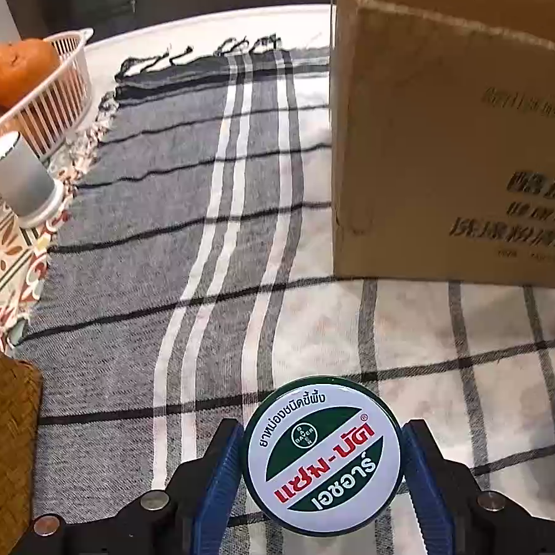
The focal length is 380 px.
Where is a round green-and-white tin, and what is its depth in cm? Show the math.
Location: (321, 444)
Endpoints: (243, 456), (401, 456)
Span in the image = 401 − 243 = 158 px
Real span ≈ 4.5 cm
Depth = focal length × real span ÷ span in the image = 380 × 4.5 ÷ 158 = 10.8 cm
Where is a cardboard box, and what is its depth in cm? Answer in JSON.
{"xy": [519, 137], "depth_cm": 10.9}
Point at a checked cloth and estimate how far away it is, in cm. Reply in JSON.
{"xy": [189, 294], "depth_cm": 20.8}
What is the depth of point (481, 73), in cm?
8.9
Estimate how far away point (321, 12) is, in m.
0.395
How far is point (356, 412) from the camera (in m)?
0.107
